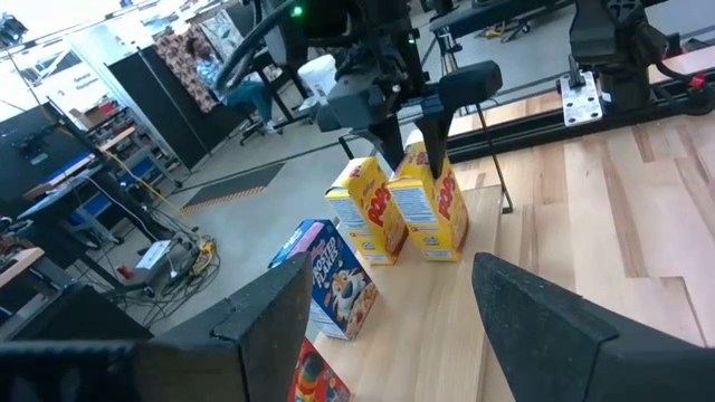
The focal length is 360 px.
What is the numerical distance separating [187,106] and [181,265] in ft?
9.914

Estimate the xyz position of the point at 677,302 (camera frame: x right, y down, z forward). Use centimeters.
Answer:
(28.2, 8.7, 31.8)

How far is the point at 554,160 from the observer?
21.40 inches

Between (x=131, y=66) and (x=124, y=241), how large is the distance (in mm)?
2326

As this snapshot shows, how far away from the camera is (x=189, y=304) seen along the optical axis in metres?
2.426

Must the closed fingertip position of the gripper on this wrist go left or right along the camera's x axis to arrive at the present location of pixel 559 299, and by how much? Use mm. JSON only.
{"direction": "right", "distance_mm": 31}

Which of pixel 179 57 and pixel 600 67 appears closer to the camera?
pixel 600 67

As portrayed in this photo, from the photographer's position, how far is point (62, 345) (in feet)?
0.118

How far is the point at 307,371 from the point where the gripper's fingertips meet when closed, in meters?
0.233

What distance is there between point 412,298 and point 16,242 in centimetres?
286.4

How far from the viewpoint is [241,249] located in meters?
2.707

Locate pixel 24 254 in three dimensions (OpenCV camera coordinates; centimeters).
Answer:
(-190.9, 28.1, 203.0)

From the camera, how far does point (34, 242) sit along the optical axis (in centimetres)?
259.4

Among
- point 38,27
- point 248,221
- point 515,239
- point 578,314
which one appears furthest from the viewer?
point 38,27

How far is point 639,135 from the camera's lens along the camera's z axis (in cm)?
49.8

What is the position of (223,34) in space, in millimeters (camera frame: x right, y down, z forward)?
(-1942, -2423, 5104)

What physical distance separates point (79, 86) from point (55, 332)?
389.3cm

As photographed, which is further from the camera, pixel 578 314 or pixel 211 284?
pixel 211 284

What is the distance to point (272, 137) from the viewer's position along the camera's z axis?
4.753m

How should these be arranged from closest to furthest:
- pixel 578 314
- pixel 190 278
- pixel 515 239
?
pixel 578 314, pixel 515 239, pixel 190 278

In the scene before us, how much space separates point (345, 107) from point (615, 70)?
16.72 inches

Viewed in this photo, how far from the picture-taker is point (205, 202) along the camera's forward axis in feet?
13.031

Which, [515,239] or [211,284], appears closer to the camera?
[515,239]

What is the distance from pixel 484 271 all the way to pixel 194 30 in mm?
6089

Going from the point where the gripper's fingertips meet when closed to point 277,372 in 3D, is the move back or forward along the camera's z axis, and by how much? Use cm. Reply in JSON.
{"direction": "back", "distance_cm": 3.4}

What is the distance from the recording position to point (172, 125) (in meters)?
4.912

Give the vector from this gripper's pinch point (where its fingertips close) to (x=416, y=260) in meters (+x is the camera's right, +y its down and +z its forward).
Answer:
(0.059, 0.051, 0.340)
